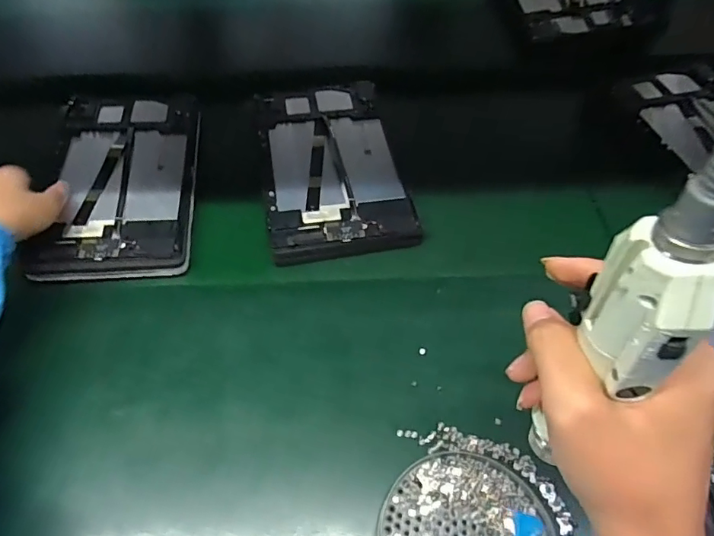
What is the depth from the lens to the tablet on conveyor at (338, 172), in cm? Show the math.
Edge pixels: (324, 87), (348, 256)
True span across the view ≈ 18.7 cm
Apparent span = √((348 - 324)² + (256 - 87)²) = 171 px
Focal length ≈ 490 px
Distance = focal length × true span / apparent span = 490 × 18.7 / 171 = 53.6 cm
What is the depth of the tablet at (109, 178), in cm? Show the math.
Edge pixels: (109, 97), (109, 279)
True span across the view ≈ 19.7 cm
Apparent span = 279 - 97 = 182 px
Distance = focal length × true span / apparent span = 490 × 19.7 / 182 = 53.0 cm
